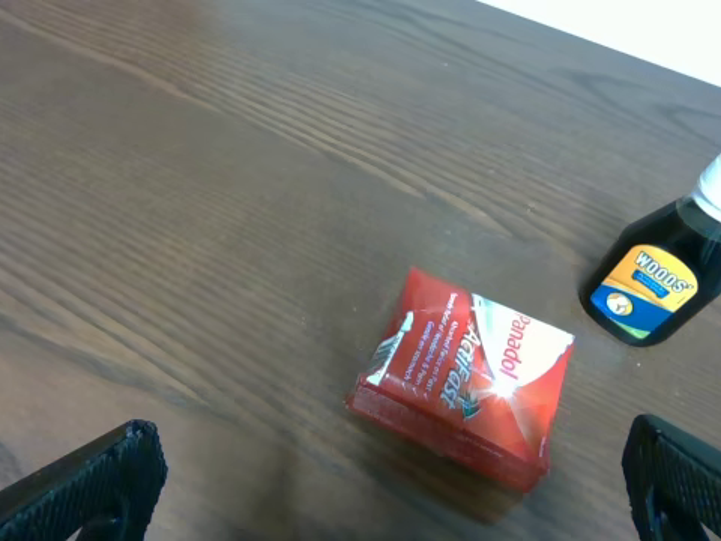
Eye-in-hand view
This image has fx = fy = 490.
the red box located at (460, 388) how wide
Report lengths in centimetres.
approx. 7.8 cm
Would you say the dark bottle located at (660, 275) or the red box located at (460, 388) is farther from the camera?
the dark bottle
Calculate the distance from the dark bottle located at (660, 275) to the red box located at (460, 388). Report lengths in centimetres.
approx. 11.6 cm
